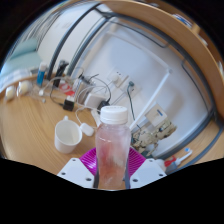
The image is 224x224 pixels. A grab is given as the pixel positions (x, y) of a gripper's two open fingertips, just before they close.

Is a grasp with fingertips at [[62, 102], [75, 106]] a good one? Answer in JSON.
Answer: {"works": true}

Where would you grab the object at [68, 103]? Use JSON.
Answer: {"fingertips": [[61, 101], [76, 106]]}

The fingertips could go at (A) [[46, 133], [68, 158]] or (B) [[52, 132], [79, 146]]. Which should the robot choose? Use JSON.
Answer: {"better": "B", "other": "slips"}

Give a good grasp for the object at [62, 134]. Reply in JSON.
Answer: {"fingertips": [[53, 129], [81, 142]]}

